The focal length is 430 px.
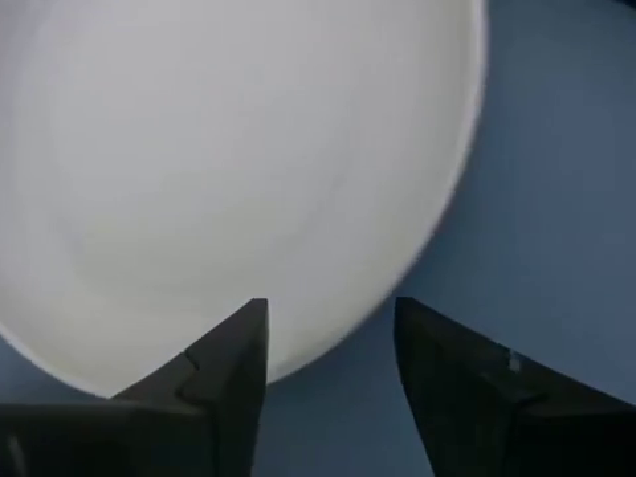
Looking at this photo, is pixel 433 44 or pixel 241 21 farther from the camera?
pixel 241 21

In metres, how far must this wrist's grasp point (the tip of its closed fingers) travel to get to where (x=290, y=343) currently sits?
0.015

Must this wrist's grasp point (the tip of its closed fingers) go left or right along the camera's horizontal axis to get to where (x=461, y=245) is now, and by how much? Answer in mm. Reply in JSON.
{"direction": "right", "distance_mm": 37}

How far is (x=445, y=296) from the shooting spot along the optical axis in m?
0.123

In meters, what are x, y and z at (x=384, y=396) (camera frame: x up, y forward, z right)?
(-0.046, 0.124, 0.019)

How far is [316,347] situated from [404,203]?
45mm

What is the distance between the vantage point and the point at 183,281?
0.478 ft

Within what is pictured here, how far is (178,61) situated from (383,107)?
7.9cm

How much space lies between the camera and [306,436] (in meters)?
0.130

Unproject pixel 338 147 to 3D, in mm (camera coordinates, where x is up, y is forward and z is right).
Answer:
(28, 134, 6)

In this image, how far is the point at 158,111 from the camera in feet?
0.506

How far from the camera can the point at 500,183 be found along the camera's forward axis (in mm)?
122

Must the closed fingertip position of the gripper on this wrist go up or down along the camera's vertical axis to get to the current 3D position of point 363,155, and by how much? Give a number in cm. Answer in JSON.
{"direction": "up", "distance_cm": 4.5}

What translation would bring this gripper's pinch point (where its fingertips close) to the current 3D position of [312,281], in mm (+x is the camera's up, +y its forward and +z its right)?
(7, 17, -5)

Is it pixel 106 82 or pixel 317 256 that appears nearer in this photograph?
pixel 317 256

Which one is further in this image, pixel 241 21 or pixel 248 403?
pixel 241 21

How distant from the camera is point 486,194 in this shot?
0.122 m

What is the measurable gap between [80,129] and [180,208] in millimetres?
59

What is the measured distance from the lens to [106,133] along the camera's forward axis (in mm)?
160

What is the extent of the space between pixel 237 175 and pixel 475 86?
7.7cm

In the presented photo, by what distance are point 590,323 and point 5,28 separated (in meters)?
0.223

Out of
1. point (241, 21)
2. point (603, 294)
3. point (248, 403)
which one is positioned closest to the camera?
point (248, 403)

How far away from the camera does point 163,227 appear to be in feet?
0.491

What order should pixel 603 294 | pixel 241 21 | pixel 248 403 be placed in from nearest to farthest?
1. pixel 248 403
2. pixel 603 294
3. pixel 241 21

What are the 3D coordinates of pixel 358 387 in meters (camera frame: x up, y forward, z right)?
(-0.044, 0.127, 0.012)

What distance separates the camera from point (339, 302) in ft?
0.379
